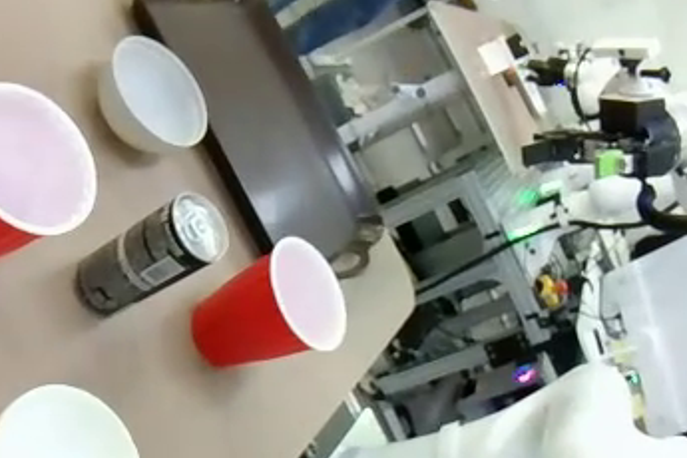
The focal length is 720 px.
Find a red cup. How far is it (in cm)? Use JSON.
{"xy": [281, 309], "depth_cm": 54.2}
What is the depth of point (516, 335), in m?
2.328
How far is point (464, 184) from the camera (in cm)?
210.3
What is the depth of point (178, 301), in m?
0.620
